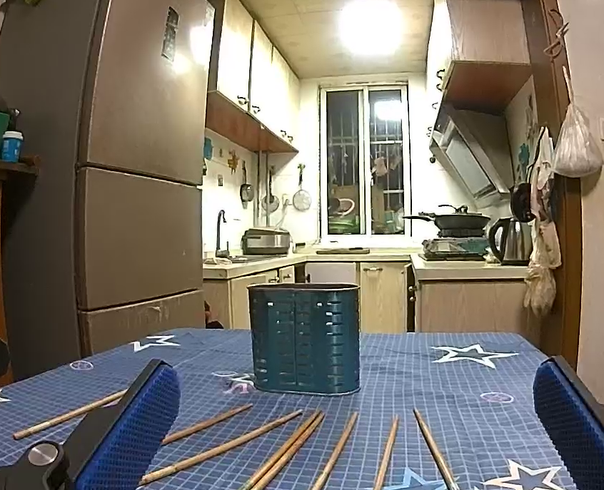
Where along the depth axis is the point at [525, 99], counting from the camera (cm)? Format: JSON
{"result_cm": 183.6}
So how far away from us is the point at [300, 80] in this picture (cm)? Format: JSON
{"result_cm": 378.0}
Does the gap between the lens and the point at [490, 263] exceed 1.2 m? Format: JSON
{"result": true}
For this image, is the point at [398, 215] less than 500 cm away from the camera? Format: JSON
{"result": true}
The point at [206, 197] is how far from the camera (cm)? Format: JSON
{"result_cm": 290.3}
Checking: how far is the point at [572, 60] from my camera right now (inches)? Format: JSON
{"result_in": 50.8}
